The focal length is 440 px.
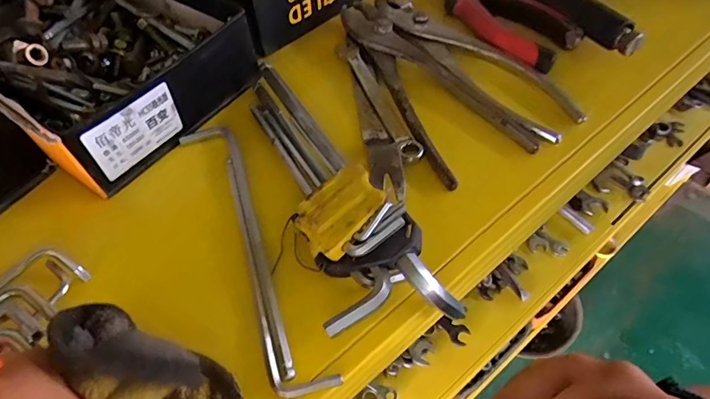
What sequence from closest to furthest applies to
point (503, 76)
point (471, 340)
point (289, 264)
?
point (289, 264) → point (503, 76) → point (471, 340)

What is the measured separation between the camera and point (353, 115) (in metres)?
0.315

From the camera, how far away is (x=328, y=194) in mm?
239

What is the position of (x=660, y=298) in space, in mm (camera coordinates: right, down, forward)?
(1128, 367, 1631)

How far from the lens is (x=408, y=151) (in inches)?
11.04

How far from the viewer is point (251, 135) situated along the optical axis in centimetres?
29.6

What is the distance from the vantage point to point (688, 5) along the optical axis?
1.311 ft

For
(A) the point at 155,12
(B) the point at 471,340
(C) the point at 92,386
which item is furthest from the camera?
(B) the point at 471,340

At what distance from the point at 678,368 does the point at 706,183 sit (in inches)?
26.55

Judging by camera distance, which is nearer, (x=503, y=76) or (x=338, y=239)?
(x=338, y=239)

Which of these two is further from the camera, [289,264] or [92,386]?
[289,264]

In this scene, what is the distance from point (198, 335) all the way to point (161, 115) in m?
0.147

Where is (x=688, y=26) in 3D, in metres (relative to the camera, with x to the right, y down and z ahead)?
(0.319, -0.165, 0.435)

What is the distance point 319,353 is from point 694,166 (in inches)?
66.27

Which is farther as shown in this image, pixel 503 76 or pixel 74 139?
pixel 503 76

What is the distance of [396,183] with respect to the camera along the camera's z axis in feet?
0.843

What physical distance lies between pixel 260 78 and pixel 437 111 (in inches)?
5.31

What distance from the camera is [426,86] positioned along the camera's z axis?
1.054ft

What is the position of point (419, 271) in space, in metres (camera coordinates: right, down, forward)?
(0.031, 0.035, 0.211)

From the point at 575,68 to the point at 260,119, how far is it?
0.411m

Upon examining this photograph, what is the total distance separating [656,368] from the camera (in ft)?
5.126

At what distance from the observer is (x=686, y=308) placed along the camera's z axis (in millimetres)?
1613

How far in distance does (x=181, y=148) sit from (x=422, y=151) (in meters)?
0.162
